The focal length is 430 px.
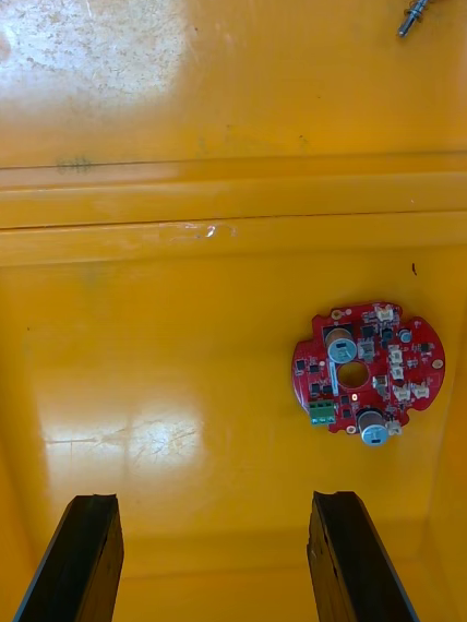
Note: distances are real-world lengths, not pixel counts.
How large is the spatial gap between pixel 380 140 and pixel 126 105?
0.435 feet

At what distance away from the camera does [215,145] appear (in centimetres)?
22.1

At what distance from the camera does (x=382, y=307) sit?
0.249 m

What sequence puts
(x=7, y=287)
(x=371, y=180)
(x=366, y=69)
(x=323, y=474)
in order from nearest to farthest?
1. (x=371, y=180)
2. (x=366, y=69)
3. (x=7, y=287)
4. (x=323, y=474)

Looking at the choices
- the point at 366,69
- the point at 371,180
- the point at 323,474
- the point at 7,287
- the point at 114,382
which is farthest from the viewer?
the point at 323,474

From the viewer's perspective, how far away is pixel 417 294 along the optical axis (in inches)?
10.23

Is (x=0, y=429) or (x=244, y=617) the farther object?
(x=244, y=617)

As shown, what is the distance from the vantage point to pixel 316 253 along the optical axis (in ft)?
0.808

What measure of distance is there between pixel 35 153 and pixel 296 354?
185 millimetres

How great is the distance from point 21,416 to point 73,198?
0.579 ft

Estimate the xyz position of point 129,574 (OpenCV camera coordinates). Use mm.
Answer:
(-82, 207, 334)

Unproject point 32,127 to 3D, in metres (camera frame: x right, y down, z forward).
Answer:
(-0.102, -0.093, 0.211)

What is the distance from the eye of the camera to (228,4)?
0.198 m

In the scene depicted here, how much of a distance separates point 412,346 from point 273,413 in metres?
0.097

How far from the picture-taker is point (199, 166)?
0.726 ft

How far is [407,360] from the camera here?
0.851 feet

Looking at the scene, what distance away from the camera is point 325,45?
0.207 metres

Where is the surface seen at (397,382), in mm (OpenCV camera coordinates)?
(100, 43, 264)

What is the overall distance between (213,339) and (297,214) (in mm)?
114

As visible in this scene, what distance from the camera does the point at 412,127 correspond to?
0.736 feet

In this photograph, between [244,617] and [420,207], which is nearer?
[420,207]

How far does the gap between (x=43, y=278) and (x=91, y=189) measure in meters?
0.100

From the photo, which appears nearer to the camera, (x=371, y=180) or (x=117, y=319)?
(x=371, y=180)
